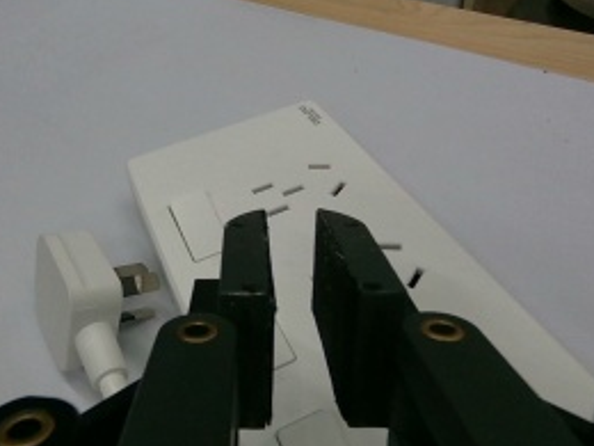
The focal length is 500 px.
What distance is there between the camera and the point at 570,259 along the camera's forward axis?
0.184 meters

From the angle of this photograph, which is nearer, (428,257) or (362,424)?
(362,424)

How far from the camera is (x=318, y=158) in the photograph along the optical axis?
0.616 ft

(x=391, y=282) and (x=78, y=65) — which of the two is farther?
(x=78, y=65)

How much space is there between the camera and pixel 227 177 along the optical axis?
0.182 metres

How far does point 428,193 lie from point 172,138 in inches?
4.84

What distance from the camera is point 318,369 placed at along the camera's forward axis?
12.9 centimetres

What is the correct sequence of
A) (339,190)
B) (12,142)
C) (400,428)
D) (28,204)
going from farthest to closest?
(12,142) > (28,204) > (339,190) > (400,428)

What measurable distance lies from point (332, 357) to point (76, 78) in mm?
264

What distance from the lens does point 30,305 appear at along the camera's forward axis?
0.174 m

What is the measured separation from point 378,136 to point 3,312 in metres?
0.175

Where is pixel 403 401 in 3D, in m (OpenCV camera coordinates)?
(0.015, 0.026, 0.074)

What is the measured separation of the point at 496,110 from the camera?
0.809 feet

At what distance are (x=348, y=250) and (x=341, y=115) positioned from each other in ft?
0.565

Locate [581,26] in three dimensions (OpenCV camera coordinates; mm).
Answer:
(822, -573, 1519)

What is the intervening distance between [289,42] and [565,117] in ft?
0.509

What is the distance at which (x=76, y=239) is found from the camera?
15.0cm

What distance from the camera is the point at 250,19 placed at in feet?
1.071

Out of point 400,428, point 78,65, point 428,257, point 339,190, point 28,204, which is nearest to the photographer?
point 400,428

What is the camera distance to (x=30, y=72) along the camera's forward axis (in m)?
0.293

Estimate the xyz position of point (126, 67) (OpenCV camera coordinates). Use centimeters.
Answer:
(-10.3, -9.4, 29.2)

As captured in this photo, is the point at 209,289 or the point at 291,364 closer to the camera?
the point at 209,289

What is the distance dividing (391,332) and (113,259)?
141mm
